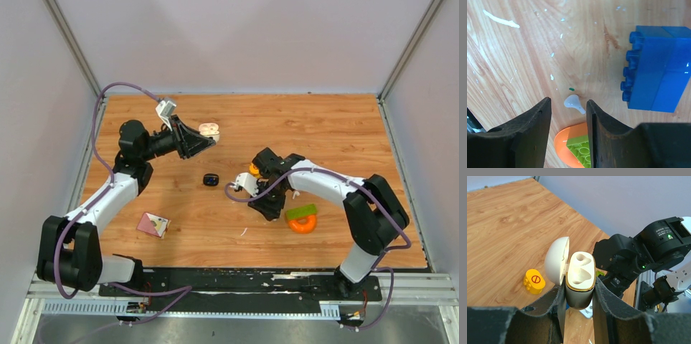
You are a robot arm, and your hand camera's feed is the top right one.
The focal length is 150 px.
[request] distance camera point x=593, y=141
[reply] Approximately 0.089 metres
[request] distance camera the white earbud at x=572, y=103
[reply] Approximately 0.170 metres
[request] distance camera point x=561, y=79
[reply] Approximately 0.166 metres
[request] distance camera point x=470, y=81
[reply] Approximately 0.182 metres
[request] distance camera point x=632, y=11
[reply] Approximately 0.122 metres
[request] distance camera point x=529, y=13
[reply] Approximately 0.131 metres
